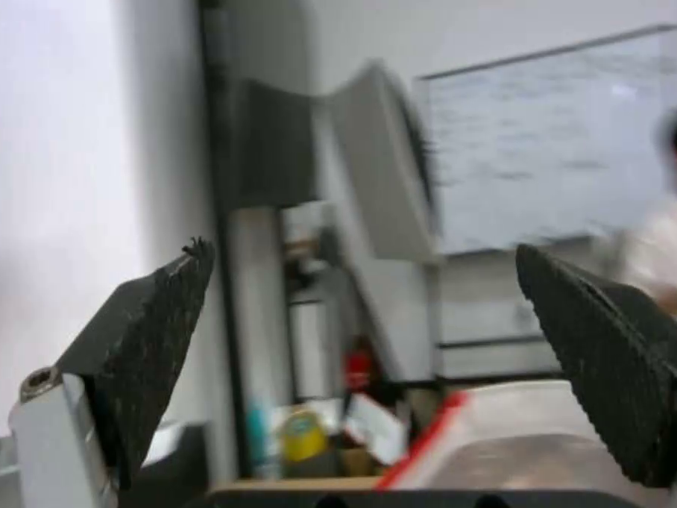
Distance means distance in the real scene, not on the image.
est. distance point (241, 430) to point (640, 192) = 286.7 centimetres
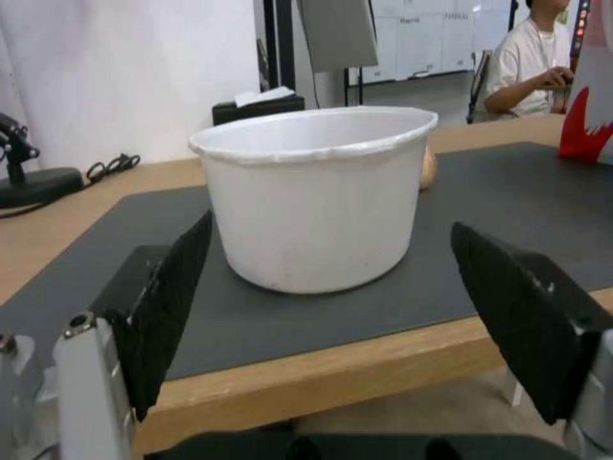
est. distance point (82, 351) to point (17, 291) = 32.1 centimetres
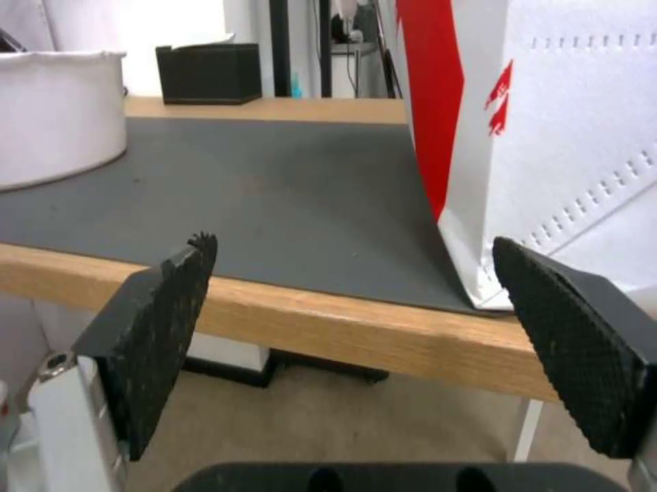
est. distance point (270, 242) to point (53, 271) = 17.3 centimetres
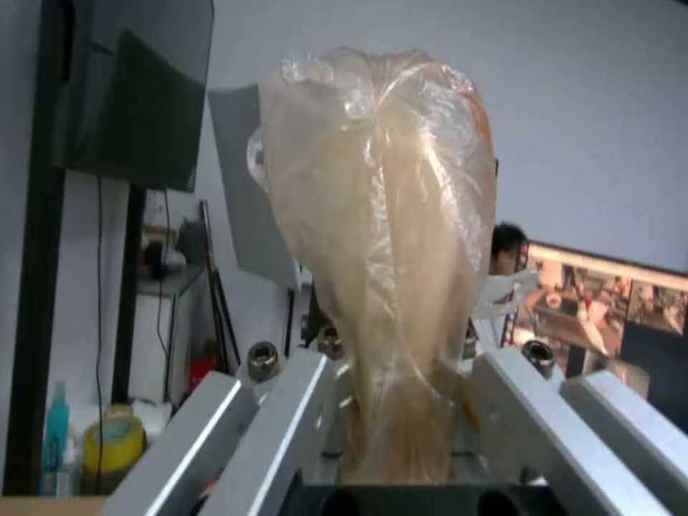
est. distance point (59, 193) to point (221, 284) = 195.1 centimetres
